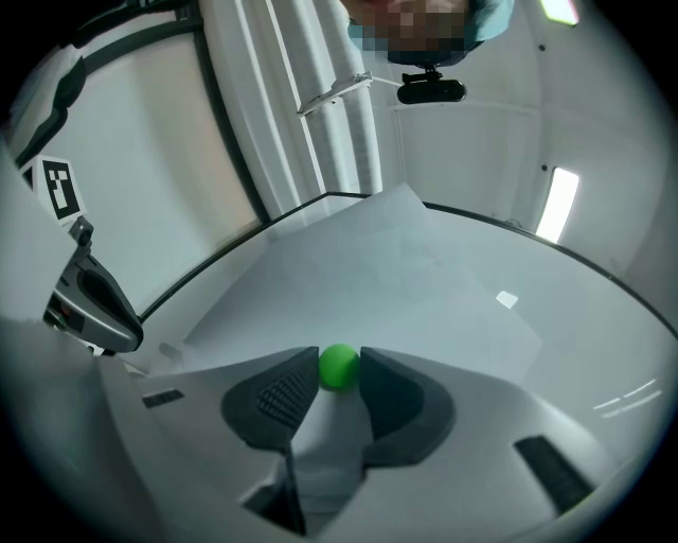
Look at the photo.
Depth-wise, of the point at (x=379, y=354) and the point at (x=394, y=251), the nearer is the point at (x=379, y=354).
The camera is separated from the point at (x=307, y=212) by 35.7 centimetres.
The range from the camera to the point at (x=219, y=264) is 27.3 centimetres.
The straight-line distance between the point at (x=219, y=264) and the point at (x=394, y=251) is 31.3 centimetres.
